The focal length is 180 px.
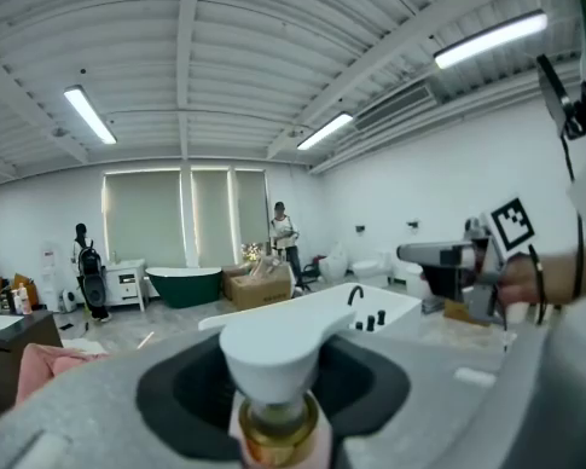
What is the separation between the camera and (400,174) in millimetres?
2976

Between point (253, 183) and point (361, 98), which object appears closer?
point (361, 98)

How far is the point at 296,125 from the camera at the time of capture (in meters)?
2.442

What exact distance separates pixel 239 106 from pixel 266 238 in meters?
2.684

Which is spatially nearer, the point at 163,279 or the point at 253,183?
the point at 163,279

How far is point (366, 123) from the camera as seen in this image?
258.2 centimetres

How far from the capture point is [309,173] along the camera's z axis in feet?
14.335

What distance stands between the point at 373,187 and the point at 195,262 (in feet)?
12.448

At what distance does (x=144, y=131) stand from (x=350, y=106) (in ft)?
10.391

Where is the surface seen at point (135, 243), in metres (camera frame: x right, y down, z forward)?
(-2.891, 0.177, 2.647)

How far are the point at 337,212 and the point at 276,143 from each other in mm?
2156

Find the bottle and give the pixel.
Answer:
(279, 441)

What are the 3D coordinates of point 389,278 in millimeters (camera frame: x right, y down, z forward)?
(1816, 815, 3251)

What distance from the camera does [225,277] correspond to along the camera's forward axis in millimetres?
2896

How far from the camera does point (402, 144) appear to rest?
2834 mm

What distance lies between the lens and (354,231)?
4.007m

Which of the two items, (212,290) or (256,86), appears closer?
(256,86)

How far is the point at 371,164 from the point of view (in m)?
3.453
